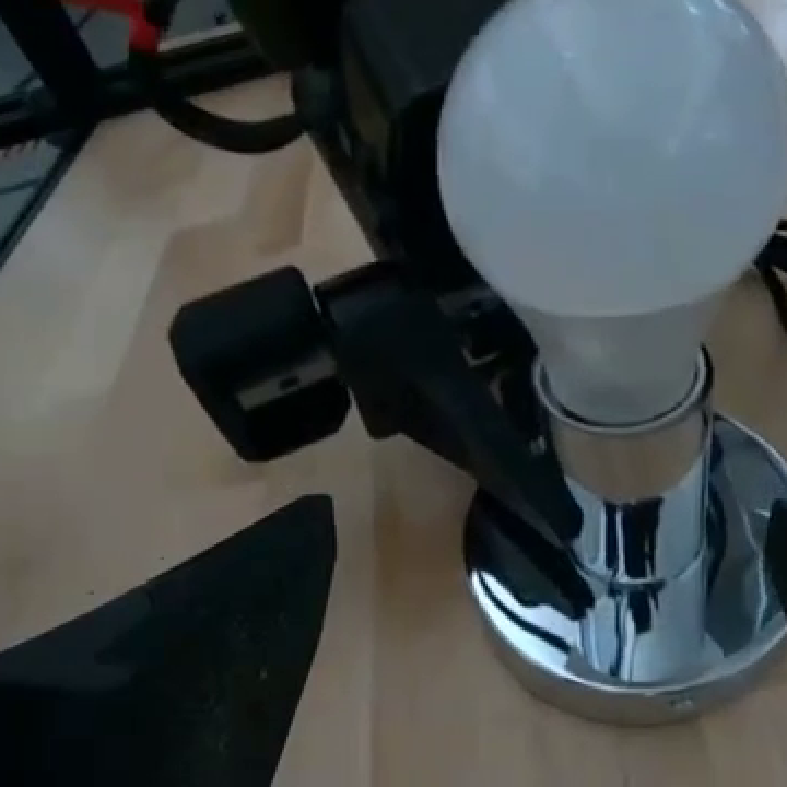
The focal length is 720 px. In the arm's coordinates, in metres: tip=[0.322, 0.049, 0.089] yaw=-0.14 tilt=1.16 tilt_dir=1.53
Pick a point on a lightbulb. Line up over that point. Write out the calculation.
Lightbulb: at (617, 145)
Where the gripper would land: (614, 740)
Error right in the picture ≈ 0.018 m
Error up in the picture ≈ 0.040 m
Picture right, in the arm's axes = (cos(yaw), sin(yaw)) = (cos(-0.14), sin(-0.14)) = (0.990, -0.140)
Picture up, in the arm's axes = (-sin(yaw), cos(yaw)) = (0.140, 0.990)
Move = error right × picture right + error up × picture up = 0.018 × (0.990, -0.140) + 0.040 × (0.140, 0.990) = (0.023, 0.037) m
New position = tip + move = (0.322, 0.049) + (0.023, 0.037) = (0.345, 0.086) m
Distance to move = √(0.023² + 0.037²) = 0.044 m
Already lined up (within 0.02 m)? 0.044 ≥ 0.02, so no
